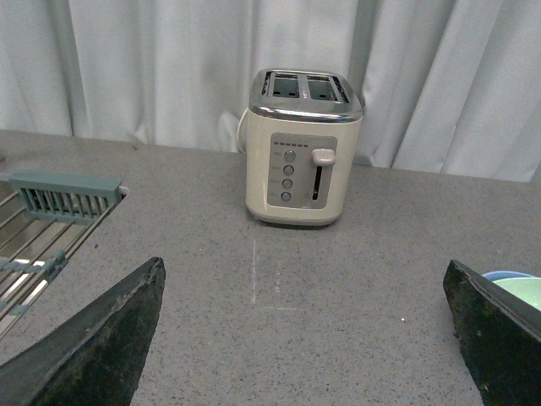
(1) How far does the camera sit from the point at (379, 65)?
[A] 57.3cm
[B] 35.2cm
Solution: [A]
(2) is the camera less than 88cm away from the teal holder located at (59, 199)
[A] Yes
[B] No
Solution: [A]
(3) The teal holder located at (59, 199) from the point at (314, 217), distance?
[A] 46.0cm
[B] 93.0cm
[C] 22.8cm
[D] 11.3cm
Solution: [A]
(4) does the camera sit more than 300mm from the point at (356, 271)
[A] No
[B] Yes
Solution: [B]
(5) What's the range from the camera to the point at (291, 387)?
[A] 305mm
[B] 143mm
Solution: [A]
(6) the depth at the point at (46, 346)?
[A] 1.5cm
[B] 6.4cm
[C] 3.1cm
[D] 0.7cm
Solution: [B]
